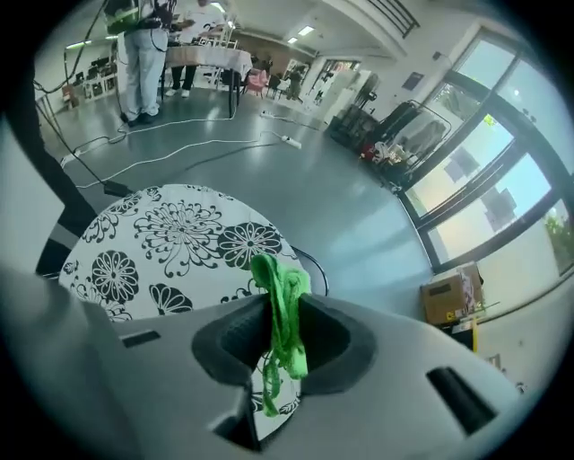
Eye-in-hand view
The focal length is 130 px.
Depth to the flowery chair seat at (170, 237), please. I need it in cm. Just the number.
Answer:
15.6
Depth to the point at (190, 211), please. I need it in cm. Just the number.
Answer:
18.3
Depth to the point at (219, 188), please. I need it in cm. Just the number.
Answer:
73.2
